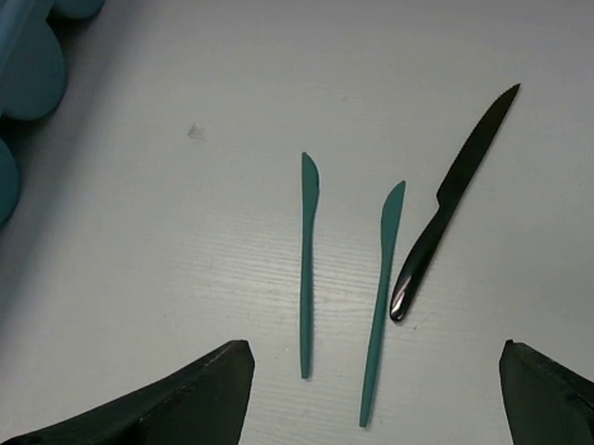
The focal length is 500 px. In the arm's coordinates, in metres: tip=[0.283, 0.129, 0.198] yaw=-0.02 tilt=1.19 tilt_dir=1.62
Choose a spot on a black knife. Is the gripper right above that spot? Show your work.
Black knife: at (453, 203)
Where the gripper would land: (430, 406)
Offset right in the picture ≈ 0.023 m
Offset up in the picture ≈ 0.147 m
Picture right, in the arm's axes = (cos(yaw), sin(yaw)) = (cos(-0.02), sin(-0.02)) = (1.000, -0.020)
Picture up, in the arm's axes = (-sin(yaw), cos(yaw)) = (0.020, 1.000)
Move = offset right * picture right + offset up * picture up = 0.023 * (1.000, -0.020) + 0.147 * (0.020, 1.000) = (0.026, 0.147) m
Goal = tip + move = (0.283, 0.129) + (0.026, 0.147) = (0.309, 0.276) m
Length of the move = sqrt(0.026^2 + 0.147^2) = 0.149 m
Lined up (within 0.02 m)? 0.149 >= 0.02, so no
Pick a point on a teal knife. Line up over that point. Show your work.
Teal knife: at (380, 304)
Where the gripper would land: (430, 406)
Offset right in the picture ≈ -0.033 m
Offset up in the picture ≈ 0.073 m
Picture right, in the arm's axes = (cos(yaw), sin(yaw)) = (cos(-0.02), sin(-0.02)) = (1.000, -0.020)
Picture up, in the arm's axes = (-sin(yaw), cos(yaw)) = (0.020, 1.000)
Move = offset right * picture right + offset up * picture up = -0.033 * (1.000, -0.020) + 0.073 * (0.020, 1.000) = (-0.032, 0.074) m
Goal = tip + move = (0.283, 0.129) + (-0.032, 0.074) = (0.251, 0.203) m
Length of the move = sqrt((-0.032)^2 + 0.074^2) = 0.081 m
Already lined up (within 0.02 m)? 0.081 >= 0.02, so no
